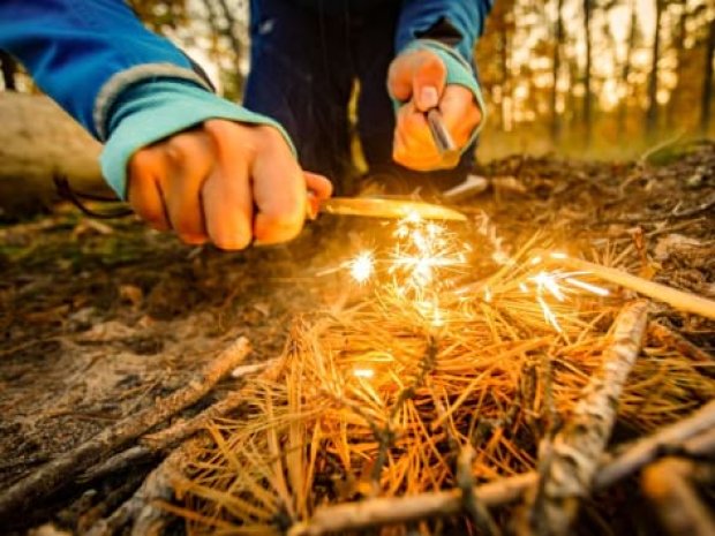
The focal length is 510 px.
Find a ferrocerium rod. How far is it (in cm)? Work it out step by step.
Location: (443, 138)
Endpoints: (430, 110), (453, 166)
Span in pixels = √((453 − 430)² + (166 − 110)²) = 61 px
True span ≈ 4.1 cm
Distance = focal length × true span / span in pixels = 510 × 4.1 / 61 = 34.3 cm
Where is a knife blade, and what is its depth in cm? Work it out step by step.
Location: (388, 209)
Endpoints: (320, 204), (466, 217)
Span in pixels = √((466 − 320)² + (217 − 204)²) = 147 px
True span ≈ 8.7 cm
Distance = focal length × true span / span in pixels = 510 × 8.7 / 147 = 30.2 cm
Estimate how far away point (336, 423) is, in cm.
22.8
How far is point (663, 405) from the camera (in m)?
0.20
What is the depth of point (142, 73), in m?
0.26
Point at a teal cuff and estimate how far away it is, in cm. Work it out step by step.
Location: (163, 120)
Endpoints: (107, 141), (264, 115)
Span in pixels = √((264 − 107)² + (141 − 115)²) = 159 px
True span ≈ 7.5 cm
Distance = focal length × true span / span in pixels = 510 × 7.5 / 159 = 24.1 cm
